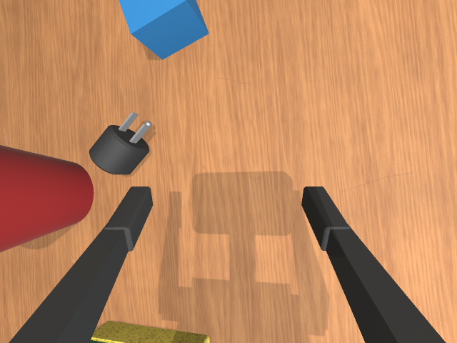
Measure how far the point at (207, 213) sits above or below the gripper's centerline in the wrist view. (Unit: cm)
down 5.1
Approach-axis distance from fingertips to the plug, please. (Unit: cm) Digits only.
6.5
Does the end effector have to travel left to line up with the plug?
yes
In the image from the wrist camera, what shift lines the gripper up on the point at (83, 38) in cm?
left 12.4, then up 6.5
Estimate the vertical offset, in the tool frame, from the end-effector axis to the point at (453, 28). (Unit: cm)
up 7.0
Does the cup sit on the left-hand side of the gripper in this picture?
yes
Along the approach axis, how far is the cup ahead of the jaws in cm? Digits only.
4.4
